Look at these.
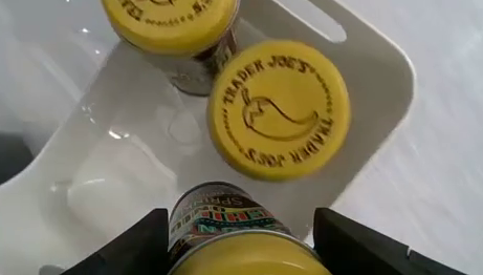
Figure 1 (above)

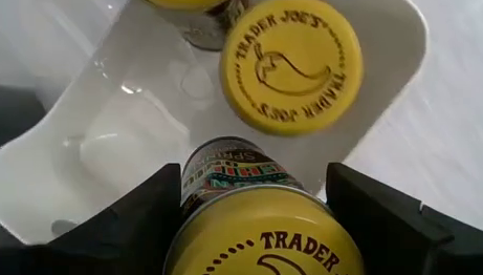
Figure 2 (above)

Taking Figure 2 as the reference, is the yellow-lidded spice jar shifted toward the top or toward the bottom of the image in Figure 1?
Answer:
toward the bottom
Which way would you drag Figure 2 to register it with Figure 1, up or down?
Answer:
down
